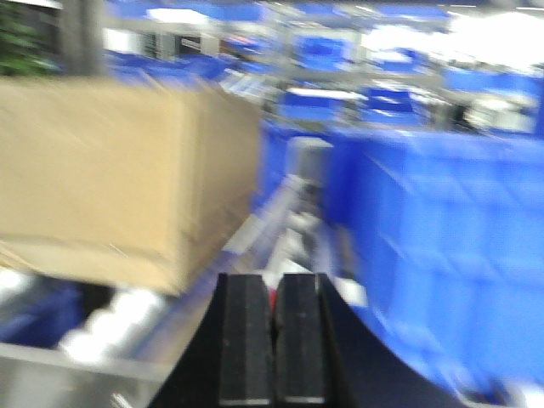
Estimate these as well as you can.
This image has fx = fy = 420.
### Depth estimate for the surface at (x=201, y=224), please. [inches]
~17in

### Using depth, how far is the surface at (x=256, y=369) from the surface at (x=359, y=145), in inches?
~24in

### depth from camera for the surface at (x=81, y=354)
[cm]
~30cm

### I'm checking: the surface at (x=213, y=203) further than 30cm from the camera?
yes

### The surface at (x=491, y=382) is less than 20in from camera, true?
yes

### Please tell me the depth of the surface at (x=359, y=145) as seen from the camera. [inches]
~26in

